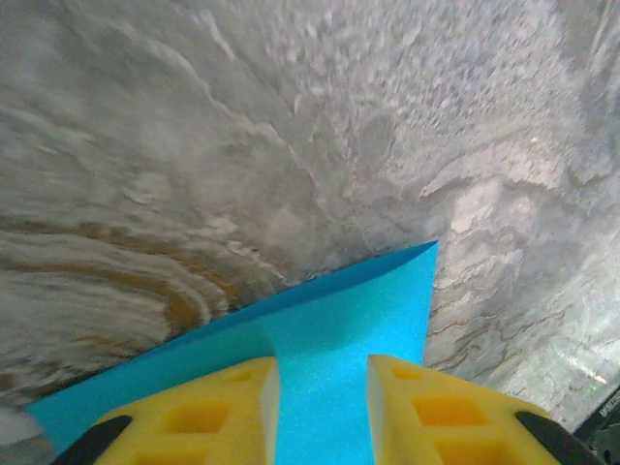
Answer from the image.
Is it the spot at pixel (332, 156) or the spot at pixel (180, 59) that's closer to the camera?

the spot at pixel (180, 59)

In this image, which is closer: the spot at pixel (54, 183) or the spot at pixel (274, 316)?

the spot at pixel (54, 183)

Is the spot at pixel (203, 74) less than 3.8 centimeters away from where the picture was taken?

nope

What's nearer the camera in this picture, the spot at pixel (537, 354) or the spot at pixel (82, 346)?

the spot at pixel (82, 346)

